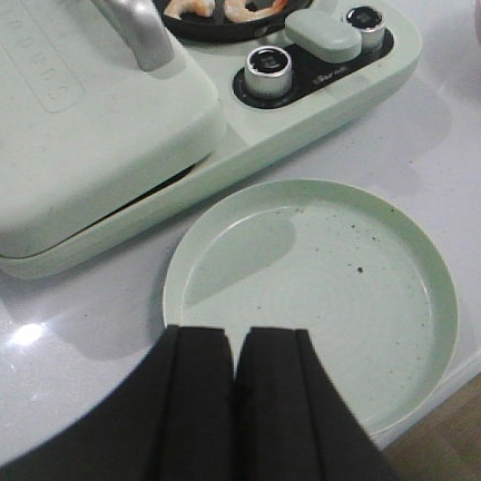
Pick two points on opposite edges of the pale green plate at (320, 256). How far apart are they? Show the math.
Physical span: about 18.2 cm
Edge pixels: (198, 220), (451, 357)
Span in pixels = sqrt((451 - 198)^2 + (357 - 220)^2) = 288 px
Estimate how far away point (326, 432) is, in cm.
8.1
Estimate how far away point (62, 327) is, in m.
0.360
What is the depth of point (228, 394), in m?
0.091
